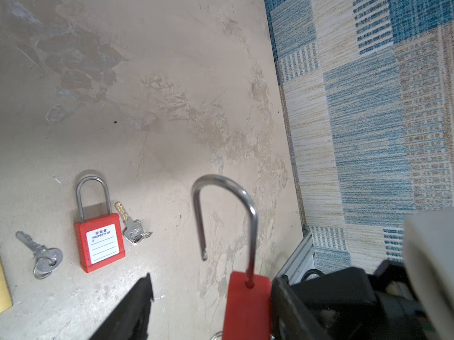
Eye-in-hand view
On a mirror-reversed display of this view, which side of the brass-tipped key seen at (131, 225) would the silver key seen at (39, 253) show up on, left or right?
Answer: right
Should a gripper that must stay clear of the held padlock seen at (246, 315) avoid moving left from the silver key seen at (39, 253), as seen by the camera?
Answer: no
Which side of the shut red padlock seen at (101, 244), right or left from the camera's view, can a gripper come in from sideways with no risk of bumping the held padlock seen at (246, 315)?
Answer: left
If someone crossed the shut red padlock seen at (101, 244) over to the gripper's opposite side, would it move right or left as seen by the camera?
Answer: right
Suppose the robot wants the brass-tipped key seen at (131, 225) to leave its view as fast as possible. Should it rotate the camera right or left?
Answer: right
